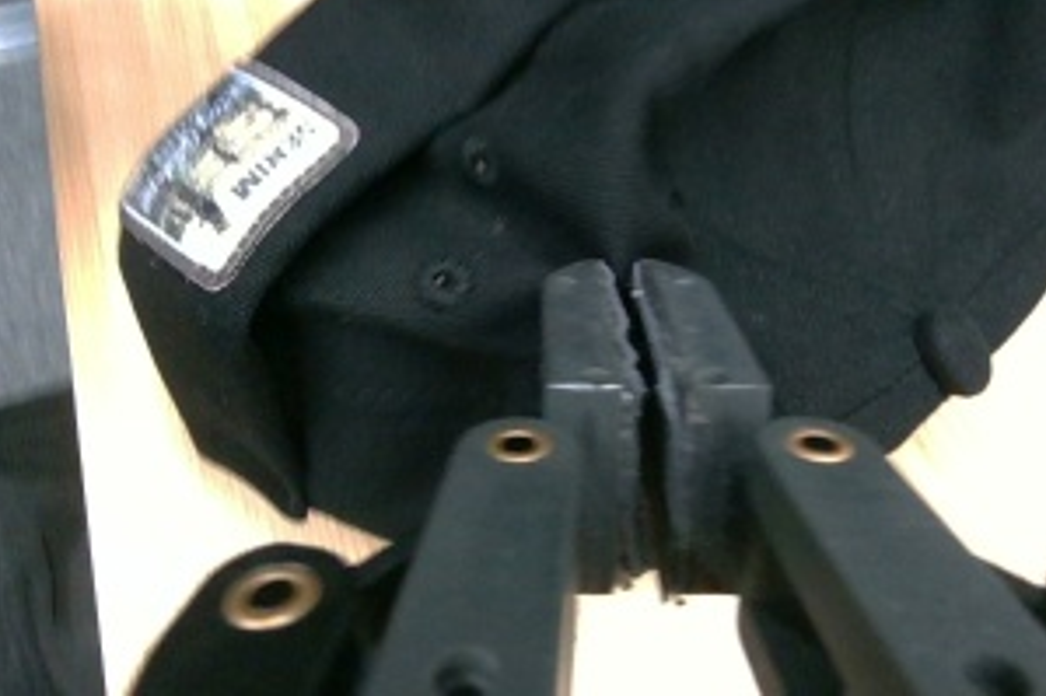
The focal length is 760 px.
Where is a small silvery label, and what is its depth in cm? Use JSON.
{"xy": [260, 141], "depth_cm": 11.7}
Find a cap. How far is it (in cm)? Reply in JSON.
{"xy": [820, 120], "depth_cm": 16.8}
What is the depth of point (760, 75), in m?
0.164
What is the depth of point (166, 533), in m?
0.160
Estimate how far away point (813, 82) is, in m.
0.168
